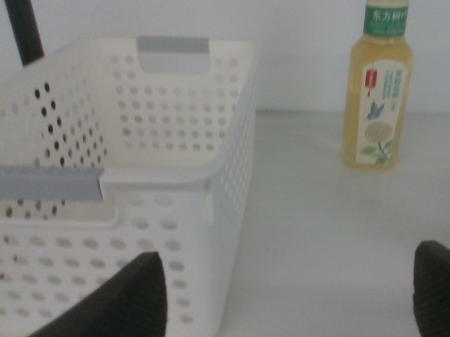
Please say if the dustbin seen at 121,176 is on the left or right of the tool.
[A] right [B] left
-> B
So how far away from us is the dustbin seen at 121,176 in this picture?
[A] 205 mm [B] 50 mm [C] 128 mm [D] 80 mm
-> A
